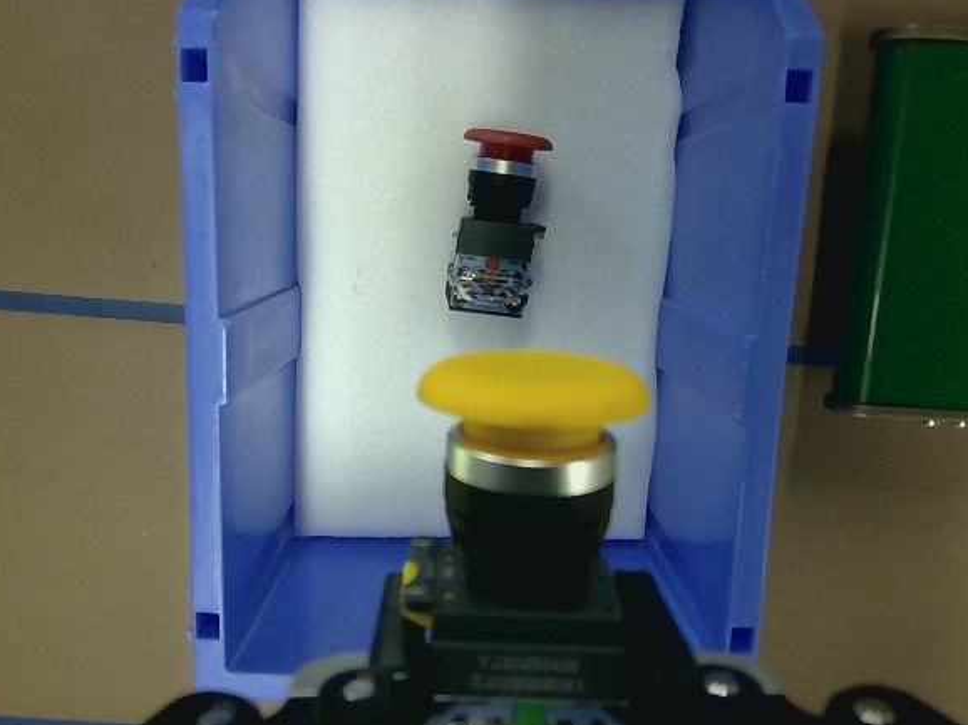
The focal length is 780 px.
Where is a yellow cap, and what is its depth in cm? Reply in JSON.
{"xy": [525, 402], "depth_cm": 14.0}
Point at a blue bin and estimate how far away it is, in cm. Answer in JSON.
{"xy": [283, 601], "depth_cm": 33.9}
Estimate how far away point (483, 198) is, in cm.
33.4
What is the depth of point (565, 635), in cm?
12.6
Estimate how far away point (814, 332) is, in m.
0.393
